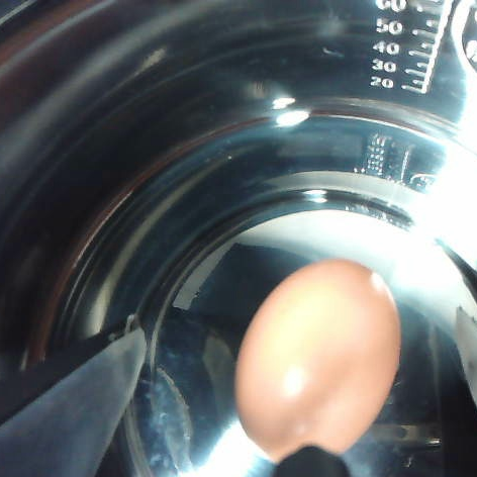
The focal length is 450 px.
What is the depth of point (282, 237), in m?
0.183
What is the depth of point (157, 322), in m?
0.172
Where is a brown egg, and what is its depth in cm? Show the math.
Location: (319, 356)
Edge pixels: (239, 360), (398, 360)
Size in the image = 398 − 239 = 159 px
Real size ≈ 4.5 cm
Depth = focal length × real size ÷ size in the image = 450 × 4.5 ÷ 159 = 12.7 cm
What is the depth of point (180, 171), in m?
0.167
